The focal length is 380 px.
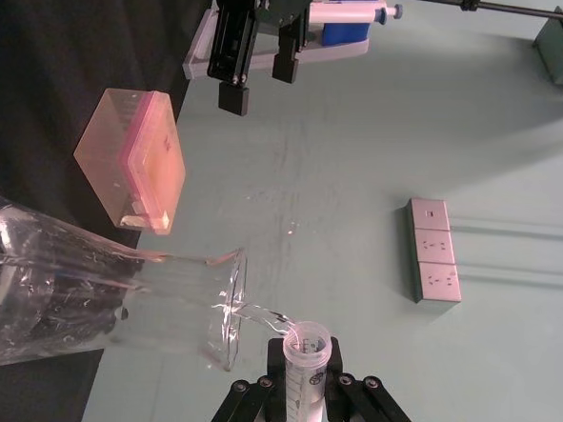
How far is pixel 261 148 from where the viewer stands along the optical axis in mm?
1002

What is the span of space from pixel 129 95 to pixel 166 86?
0.557 ft

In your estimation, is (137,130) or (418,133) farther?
(418,133)

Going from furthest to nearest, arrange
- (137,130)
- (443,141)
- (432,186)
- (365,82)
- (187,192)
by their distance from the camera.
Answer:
(365,82) → (443,141) → (432,186) → (187,192) → (137,130)

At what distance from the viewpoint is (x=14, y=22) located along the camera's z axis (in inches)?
8.61

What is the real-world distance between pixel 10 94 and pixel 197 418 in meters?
0.63

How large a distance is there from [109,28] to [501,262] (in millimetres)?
916

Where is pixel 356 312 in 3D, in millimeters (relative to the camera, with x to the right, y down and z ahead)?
(160, 217, 791)

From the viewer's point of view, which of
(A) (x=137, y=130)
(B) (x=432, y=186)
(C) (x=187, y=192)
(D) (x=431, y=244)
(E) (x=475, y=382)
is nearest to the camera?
(A) (x=137, y=130)

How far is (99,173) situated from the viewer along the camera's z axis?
30.8 centimetres

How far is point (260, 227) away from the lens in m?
0.88

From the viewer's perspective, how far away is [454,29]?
135.0 cm

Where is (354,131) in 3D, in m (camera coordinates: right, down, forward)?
(0.206, -0.222, 1.057)

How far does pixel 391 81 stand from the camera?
1.18 metres

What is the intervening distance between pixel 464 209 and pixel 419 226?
169 mm

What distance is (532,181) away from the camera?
3.322 feet

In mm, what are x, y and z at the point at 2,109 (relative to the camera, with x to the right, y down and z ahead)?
(-159, -58, 215)

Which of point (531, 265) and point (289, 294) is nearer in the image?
point (289, 294)

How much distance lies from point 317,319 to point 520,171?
722 millimetres

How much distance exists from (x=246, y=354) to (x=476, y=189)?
2.380 feet

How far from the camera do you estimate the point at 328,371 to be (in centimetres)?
14.2

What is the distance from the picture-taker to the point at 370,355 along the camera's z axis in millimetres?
747

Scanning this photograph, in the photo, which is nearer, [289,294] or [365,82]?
[289,294]
